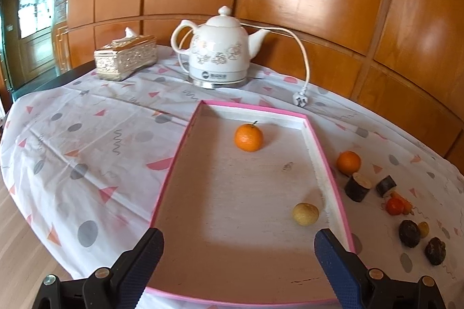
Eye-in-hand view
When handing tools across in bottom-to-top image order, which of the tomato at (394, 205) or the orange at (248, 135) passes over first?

The tomato.

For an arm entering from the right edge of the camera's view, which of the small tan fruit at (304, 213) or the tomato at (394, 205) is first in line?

The tomato.

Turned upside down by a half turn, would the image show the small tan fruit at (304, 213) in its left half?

Yes.

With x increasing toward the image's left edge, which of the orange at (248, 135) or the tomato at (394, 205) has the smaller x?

The tomato.

